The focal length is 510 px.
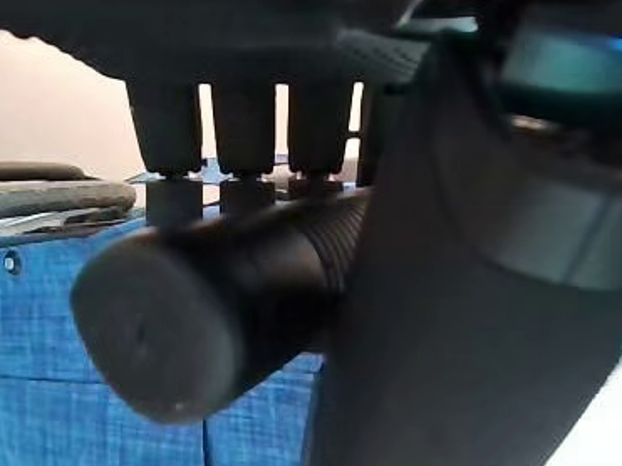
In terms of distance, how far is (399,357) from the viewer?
6.2 cm

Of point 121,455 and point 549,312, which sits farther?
point 121,455

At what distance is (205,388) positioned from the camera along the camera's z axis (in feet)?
0.24

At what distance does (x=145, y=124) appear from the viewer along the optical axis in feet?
0.41

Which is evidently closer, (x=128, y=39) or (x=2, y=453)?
(x=128, y=39)

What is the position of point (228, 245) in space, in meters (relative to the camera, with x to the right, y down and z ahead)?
(-0.013, 0.002, 0.078)

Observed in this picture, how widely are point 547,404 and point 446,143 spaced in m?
0.03

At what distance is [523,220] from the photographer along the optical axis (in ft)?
0.17

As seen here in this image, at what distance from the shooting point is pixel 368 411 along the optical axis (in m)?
0.07

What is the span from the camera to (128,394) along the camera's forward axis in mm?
79

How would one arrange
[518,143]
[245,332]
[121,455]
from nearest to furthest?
[518,143], [245,332], [121,455]

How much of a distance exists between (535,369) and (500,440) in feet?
0.04

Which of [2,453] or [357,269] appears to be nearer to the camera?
[357,269]

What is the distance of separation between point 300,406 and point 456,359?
0.521ft

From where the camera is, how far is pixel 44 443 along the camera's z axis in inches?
10.21

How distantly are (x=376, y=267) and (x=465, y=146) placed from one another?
0.060 ft

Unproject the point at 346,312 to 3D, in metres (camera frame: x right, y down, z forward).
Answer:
(0.005, 0.011, 0.071)

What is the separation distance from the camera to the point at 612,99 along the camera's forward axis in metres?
0.06

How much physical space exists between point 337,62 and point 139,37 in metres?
0.04

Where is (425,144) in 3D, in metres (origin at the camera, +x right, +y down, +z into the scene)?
(0.012, -0.010, 0.056)

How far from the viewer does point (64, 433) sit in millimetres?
253

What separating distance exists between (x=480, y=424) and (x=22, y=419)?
0.916 feet

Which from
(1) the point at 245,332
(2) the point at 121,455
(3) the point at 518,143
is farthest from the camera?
(2) the point at 121,455
